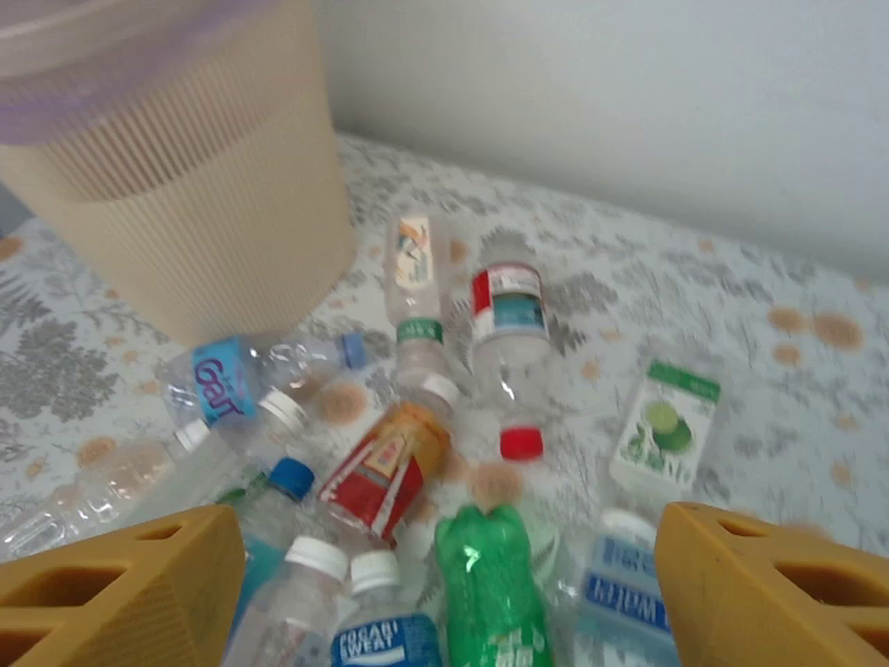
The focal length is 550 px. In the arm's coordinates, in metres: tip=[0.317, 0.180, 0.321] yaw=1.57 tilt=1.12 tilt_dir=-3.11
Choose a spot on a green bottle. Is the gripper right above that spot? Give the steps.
Green bottle: pixel (495, 605)
Spot straight below the gripper: below the image
Error right in the image ≈ 0.007 m
Error up in the image ≈ 0.038 m
Image right, in the arm's axes = (cos(yaw), sin(yaw)) = (cos(1.57), sin(1.57)) = (0.001, 1.000)
Image up, in the arm's axes = (-sin(yaw), cos(yaw)) = (-1.000, 0.001)
Move = error right * image right + error up * image up = 0.007 * (0.001, 1.000) + 0.038 * (-1.000, 0.001) = (-0.038, 0.007) m
Target = tip + move = (0.317, 0.180) + (-0.038, 0.007) = (0.279, 0.187) m
Length of the move = sqrt((-0.038)^2 + 0.007^2) = 0.039 m
Lined up (within 0.02 m)? 0.039 >= 0.02, so no
